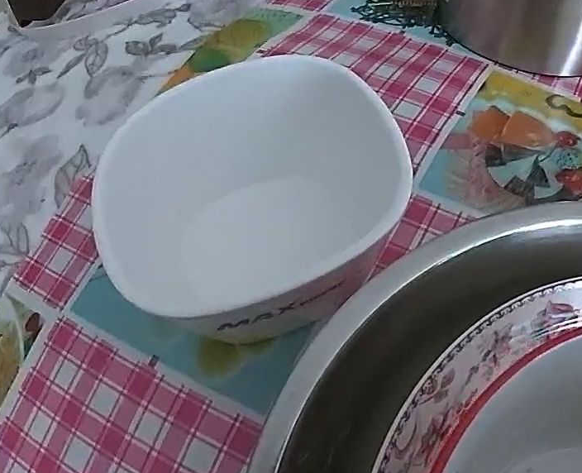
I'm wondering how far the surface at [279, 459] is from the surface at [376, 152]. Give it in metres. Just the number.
0.111

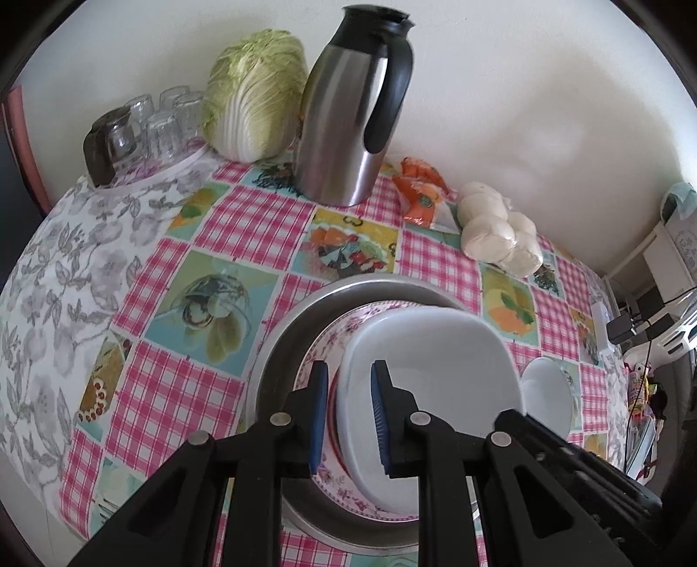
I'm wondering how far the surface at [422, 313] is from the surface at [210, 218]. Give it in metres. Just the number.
0.281

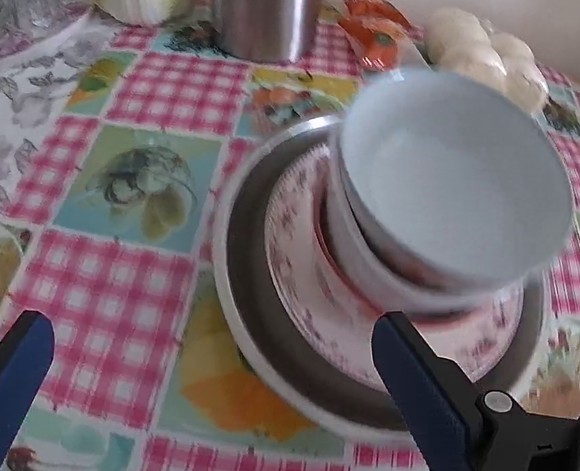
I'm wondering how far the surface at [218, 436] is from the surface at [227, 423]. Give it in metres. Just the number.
0.010

